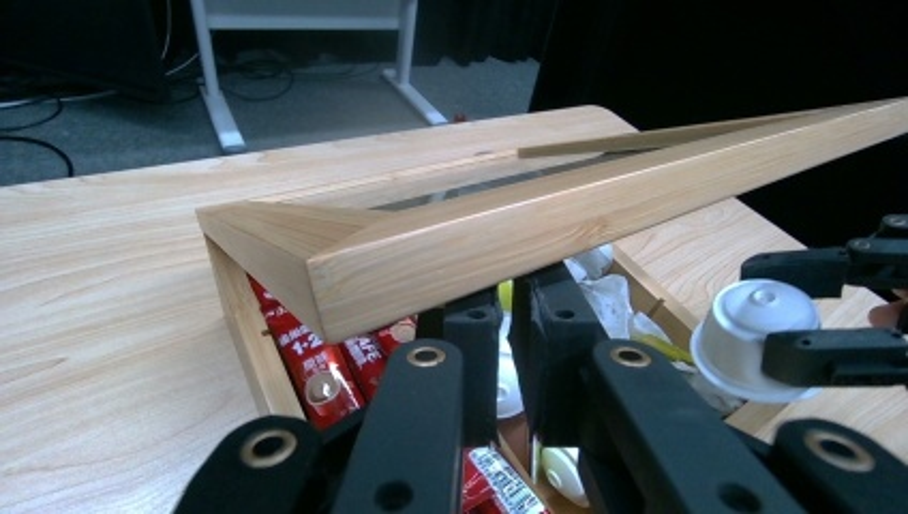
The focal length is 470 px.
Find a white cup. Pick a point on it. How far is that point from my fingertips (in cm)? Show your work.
Where the fingertips would meet: at (496, 283), depth ≈ 11.2 cm
White cup: at (761, 305), depth ≈ 18.3 cm
Ahead = object depth − fingertip depth = 18.3 − 11.2 = 7.1 cm
Right of the fingertips ≈ 11.3 cm
Down from the fingertips ≈ 1.3 cm
Distance = √(ahead² + right² + down²) = √(7.1² + 11.3² + 1.3²) = 13.4 cm
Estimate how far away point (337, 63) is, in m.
2.081
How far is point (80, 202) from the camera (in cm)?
34.4
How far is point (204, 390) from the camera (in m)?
0.262
